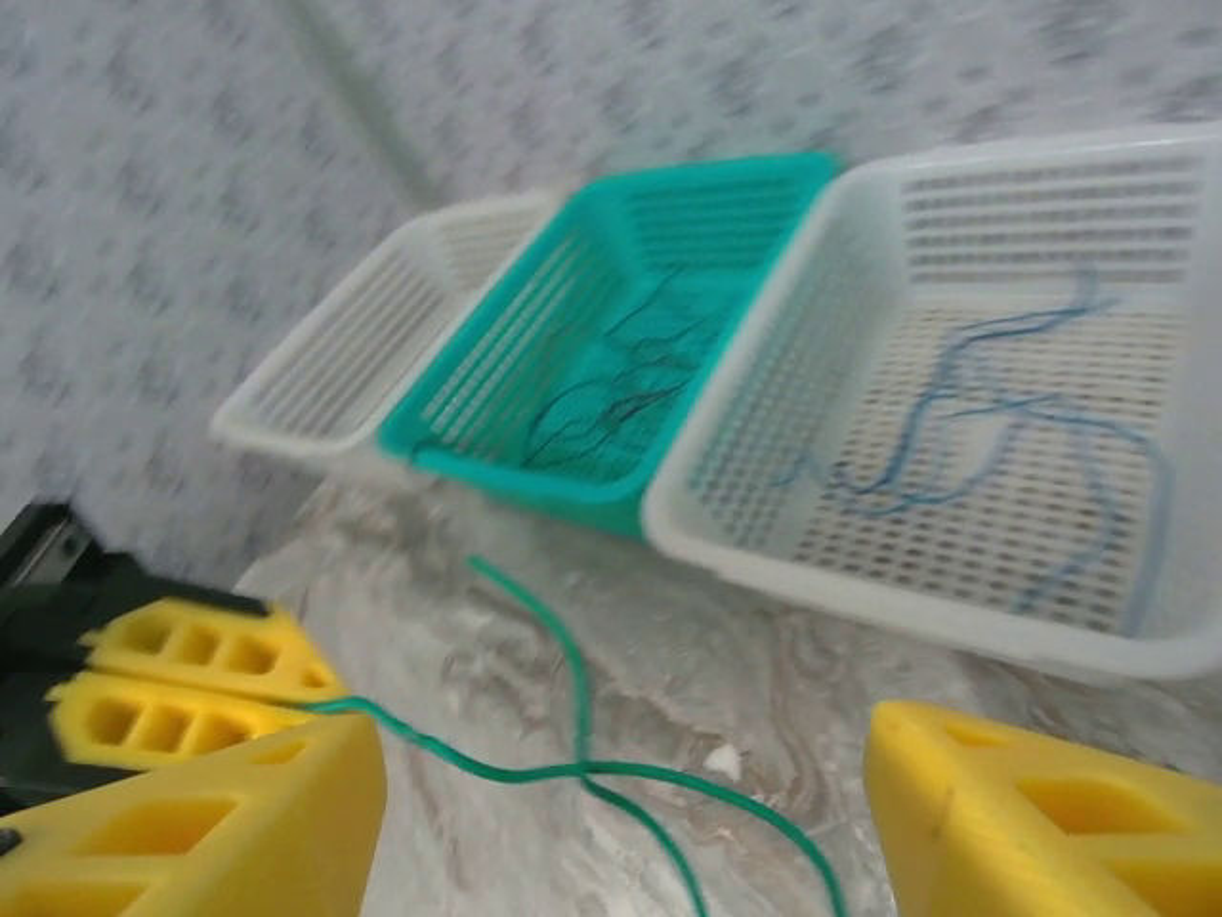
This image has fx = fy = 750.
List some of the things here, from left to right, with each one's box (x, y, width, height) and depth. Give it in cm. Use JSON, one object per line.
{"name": "white plastic basket", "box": [212, 193, 351, 292], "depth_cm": 78.8}
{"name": "teal plastic basket", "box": [378, 153, 460, 386], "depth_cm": 68.1}
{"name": "white plastic basket", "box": [645, 126, 577, 554], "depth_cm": 38.9}
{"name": "blue wire", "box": [773, 269, 399, 363], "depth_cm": 46.4}

